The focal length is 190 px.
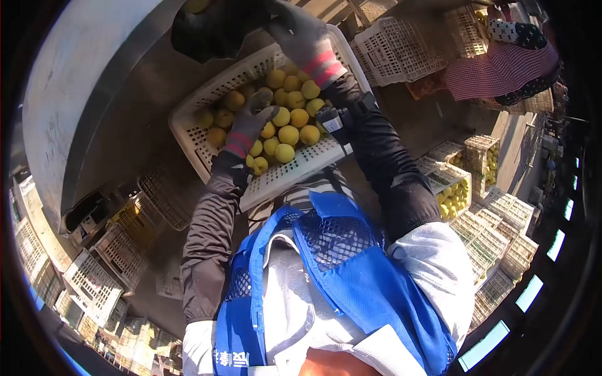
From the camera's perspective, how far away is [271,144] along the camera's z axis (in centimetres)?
65.9

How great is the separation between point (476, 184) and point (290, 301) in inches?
71.57

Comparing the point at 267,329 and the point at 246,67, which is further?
the point at 246,67

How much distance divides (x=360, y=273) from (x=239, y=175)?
0.946ft

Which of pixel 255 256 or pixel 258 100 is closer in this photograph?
pixel 255 256

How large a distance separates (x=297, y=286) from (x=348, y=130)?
0.244 metres

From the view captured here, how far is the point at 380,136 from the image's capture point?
30.3cm

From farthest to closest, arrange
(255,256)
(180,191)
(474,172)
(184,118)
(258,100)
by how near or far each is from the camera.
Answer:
(474,172) > (180,191) > (184,118) > (258,100) > (255,256)

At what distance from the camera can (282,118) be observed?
0.631 m

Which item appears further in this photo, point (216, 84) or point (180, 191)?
point (180, 191)

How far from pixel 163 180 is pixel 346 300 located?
97.0 cm

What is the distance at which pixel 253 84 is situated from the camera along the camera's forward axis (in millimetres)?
624

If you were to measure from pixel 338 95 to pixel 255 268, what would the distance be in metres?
0.275

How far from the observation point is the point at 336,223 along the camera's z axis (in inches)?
9.74

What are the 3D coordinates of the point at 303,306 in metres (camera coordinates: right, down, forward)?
(-0.001, 0.137, 0.177)

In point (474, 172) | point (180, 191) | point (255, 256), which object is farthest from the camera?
point (474, 172)

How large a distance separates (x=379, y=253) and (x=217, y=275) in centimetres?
24.8

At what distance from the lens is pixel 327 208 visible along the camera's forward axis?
0.275 m

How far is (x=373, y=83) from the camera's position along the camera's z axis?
101.1cm

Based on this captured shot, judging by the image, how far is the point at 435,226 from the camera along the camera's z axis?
8.27 inches

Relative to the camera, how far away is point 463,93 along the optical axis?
2.256ft

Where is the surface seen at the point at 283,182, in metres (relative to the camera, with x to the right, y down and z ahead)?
(-0.060, 0.005, 0.549)

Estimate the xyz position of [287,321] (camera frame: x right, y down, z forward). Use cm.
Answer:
(-1.8, 15.2, 16.7)
